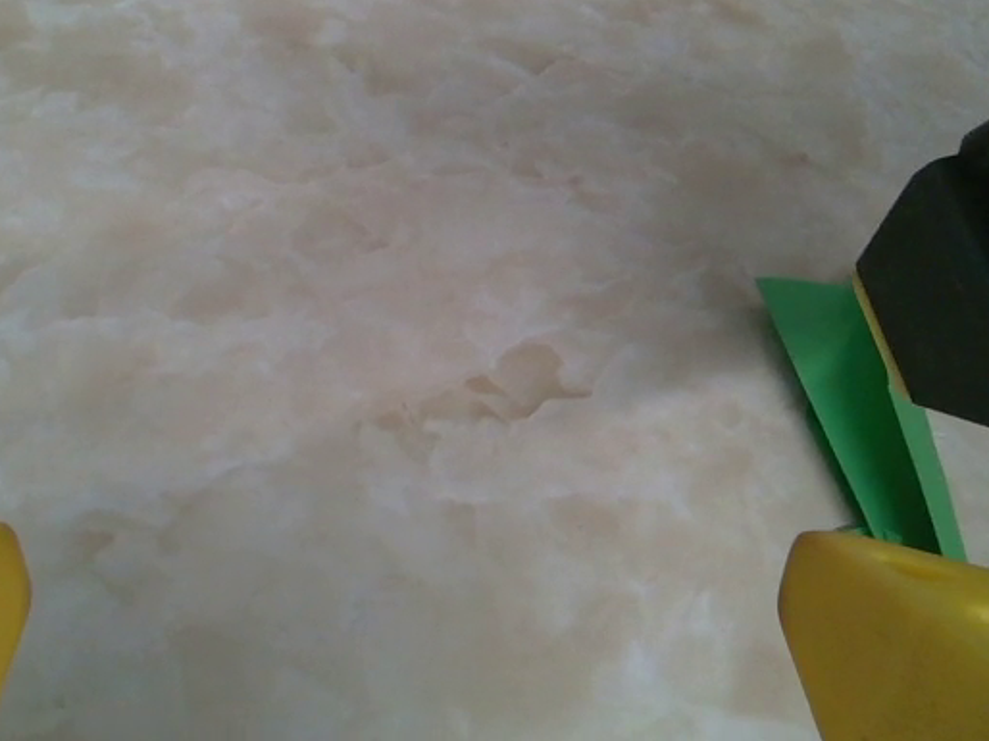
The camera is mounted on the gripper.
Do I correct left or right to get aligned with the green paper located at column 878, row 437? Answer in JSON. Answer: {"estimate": "right"}
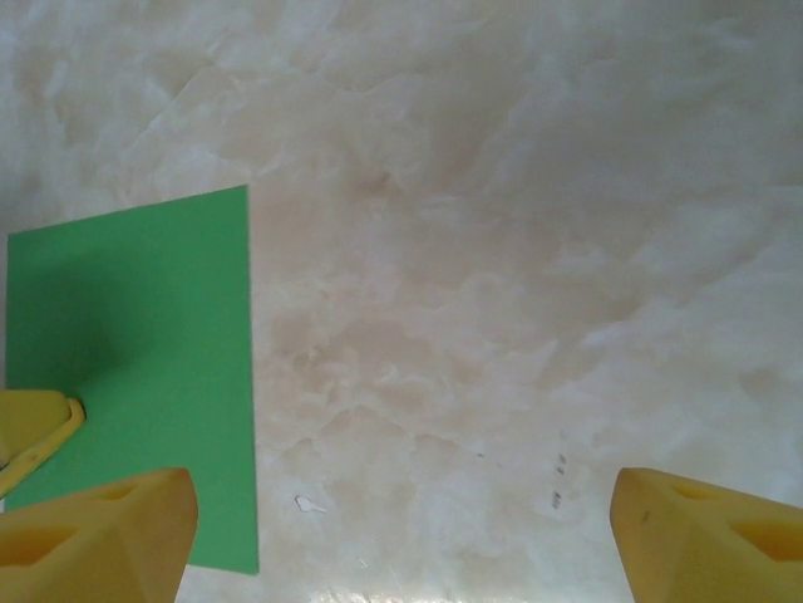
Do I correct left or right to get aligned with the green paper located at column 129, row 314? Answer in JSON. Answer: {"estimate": "left"}
